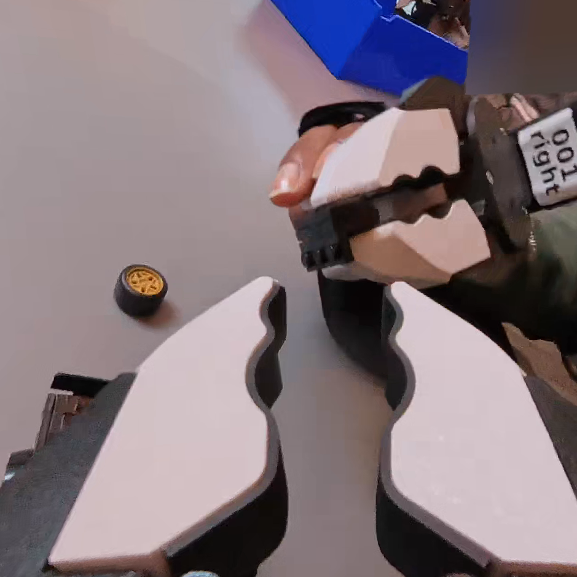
As the crow flies, the gold-hubbed wheel near (138, 289) to the small black brick near (324, 236) is 134 mm.
From the camera, the gold-hubbed wheel near (138, 289) is more distant than the small black brick near (324, 236) by 102 mm.
Between the point at (506, 257) and the point at (260, 422), the object deeper in the scene is the point at (506, 257).
